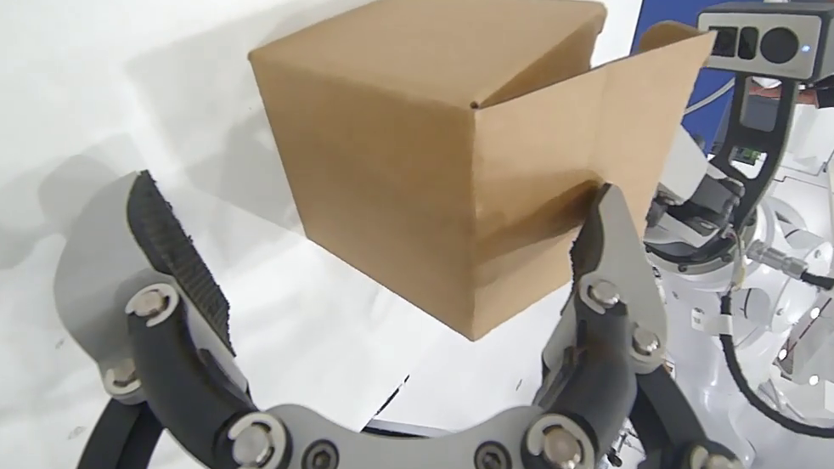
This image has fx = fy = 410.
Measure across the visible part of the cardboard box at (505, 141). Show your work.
Real span ~ 14.2 cm
Edges: (299, 215), (696, 73)
Span in the image = sqrt((696 - 299)**2 + (215 - 73)**2) = 422 px
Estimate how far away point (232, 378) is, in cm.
7.8
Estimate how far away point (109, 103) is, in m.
0.097
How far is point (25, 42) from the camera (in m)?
0.080
